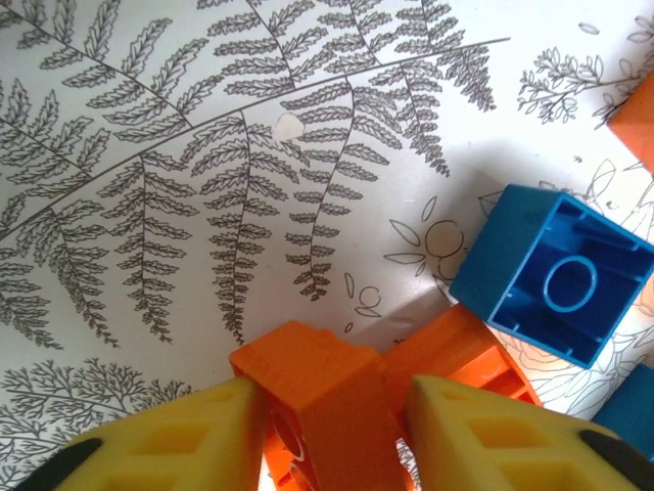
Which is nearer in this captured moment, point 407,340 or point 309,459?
point 309,459

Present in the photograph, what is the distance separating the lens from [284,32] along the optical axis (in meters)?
0.087

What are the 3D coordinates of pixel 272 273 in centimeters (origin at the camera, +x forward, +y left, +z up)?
(9.9, 1.4, -0.7)

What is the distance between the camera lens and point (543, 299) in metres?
0.088

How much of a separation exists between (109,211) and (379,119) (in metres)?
0.066

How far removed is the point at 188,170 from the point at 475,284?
0.235 ft

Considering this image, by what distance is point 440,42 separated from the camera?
0.092 meters

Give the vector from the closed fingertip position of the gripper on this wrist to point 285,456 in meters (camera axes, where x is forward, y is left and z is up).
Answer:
(0.004, 0.013, -0.018)

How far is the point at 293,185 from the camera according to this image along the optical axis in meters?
0.095

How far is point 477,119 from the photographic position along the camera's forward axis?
0.322 ft

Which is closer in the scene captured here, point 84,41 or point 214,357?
point 84,41

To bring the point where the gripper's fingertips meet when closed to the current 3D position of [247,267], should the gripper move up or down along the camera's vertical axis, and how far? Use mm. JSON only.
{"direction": "up", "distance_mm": 29}

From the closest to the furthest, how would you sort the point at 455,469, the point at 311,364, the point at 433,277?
the point at 455,469 → the point at 311,364 → the point at 433,277

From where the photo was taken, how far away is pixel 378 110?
3.70 inches

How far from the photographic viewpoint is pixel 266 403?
9.0 centimetres

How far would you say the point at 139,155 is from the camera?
8.8 centimetres

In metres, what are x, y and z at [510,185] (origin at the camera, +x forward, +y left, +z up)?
(0.097, -0.044, 0.015)

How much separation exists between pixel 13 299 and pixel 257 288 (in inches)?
2.19

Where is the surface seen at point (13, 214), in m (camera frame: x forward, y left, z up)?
(0.087, 0.070, 0.007)

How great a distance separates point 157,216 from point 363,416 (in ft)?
0.207

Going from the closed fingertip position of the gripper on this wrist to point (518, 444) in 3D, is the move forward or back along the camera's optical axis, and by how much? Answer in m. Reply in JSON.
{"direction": "back", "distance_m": 0.023}

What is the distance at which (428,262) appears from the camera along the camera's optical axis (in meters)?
0.105

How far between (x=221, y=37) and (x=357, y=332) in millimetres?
78

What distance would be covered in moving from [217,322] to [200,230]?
2.4 centimetres

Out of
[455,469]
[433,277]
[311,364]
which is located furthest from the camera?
[433,277]

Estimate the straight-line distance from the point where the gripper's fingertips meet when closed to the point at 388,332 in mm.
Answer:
23
